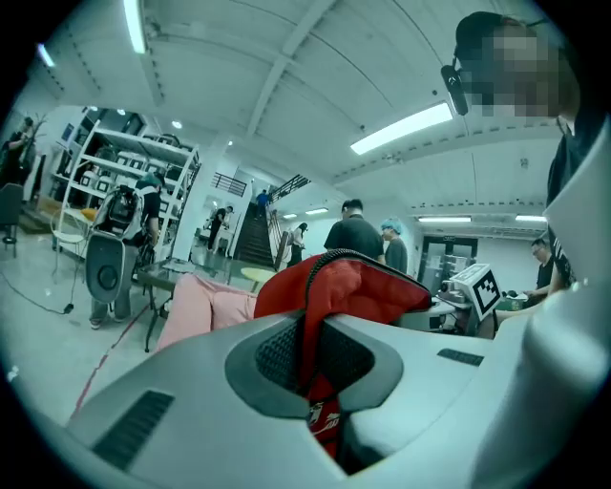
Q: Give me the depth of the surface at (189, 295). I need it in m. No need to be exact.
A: about 0.4 m
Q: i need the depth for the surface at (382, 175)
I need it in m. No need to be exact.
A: about 2.5 m
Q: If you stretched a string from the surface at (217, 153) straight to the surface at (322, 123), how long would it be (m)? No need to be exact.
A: about 1.8 m
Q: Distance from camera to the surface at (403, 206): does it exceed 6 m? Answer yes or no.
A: no
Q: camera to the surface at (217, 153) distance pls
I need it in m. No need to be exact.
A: about 2.0 m
